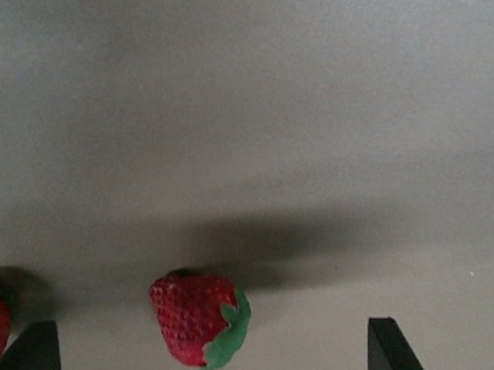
Measured from the fingertips, the strawberry at [201, 312] is 1.6 cm away.
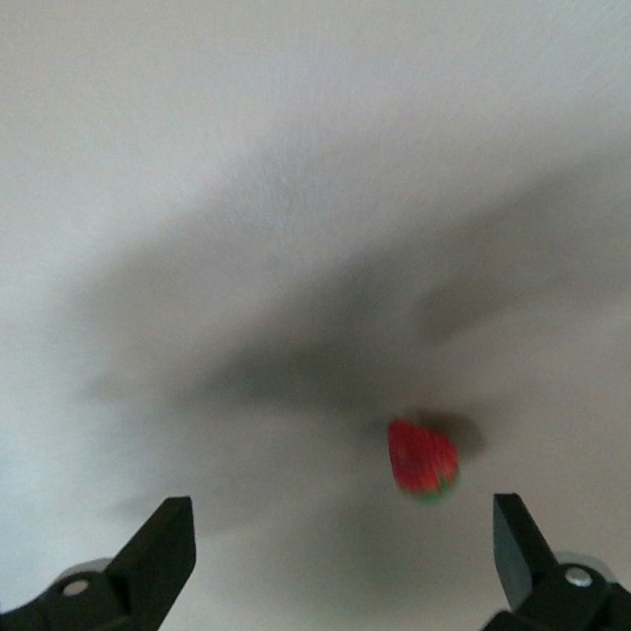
Measured from the fingertips, the strawberry at [422, 454] is 6.6 cm away.
